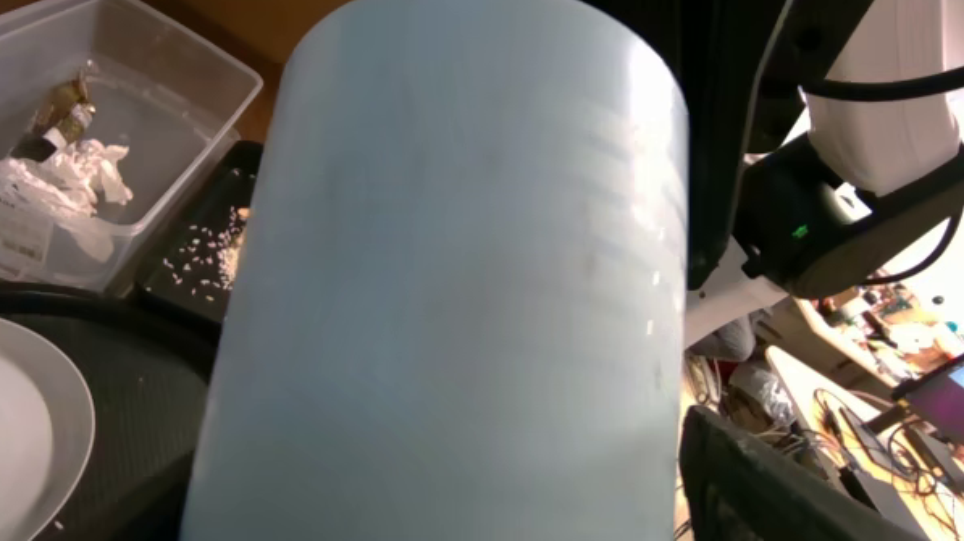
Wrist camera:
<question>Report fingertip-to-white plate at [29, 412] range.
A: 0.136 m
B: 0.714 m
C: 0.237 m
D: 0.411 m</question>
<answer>D</answer>
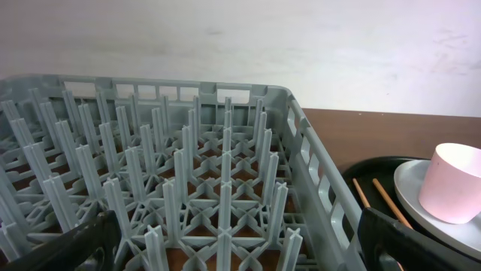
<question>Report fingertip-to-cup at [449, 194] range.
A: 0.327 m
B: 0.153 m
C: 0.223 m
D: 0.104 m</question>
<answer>A</answer>
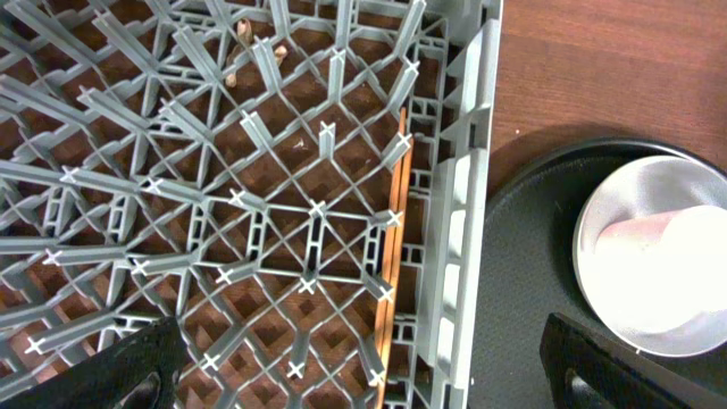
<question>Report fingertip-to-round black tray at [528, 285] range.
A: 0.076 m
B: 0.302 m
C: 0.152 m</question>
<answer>B</answer>
